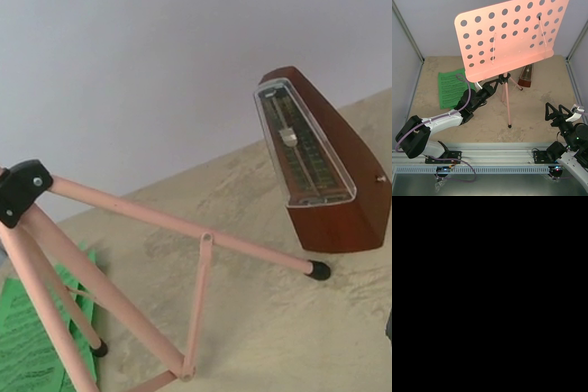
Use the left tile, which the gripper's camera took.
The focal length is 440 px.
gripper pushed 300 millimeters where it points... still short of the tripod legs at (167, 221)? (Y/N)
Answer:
N
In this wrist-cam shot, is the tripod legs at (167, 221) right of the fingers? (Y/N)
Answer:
N
